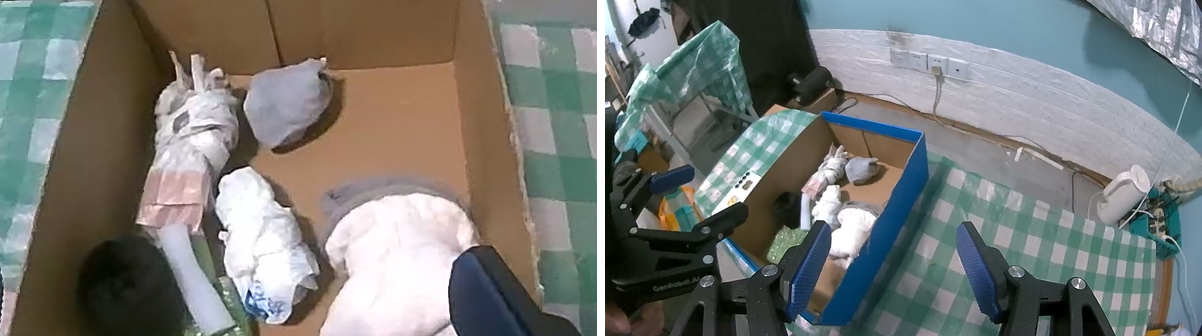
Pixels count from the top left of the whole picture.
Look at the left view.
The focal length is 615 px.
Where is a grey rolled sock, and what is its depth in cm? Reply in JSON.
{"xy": [288, 100], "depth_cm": 37.8}
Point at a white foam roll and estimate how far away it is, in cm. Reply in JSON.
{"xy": [196, 290], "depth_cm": 32.3}
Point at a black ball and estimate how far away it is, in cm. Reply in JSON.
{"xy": [125, 290], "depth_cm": 31.2}
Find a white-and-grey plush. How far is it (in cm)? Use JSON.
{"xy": [391, 290], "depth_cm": 27.0}
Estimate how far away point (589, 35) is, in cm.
40.1
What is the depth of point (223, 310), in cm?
32.0
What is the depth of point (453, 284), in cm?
10.9
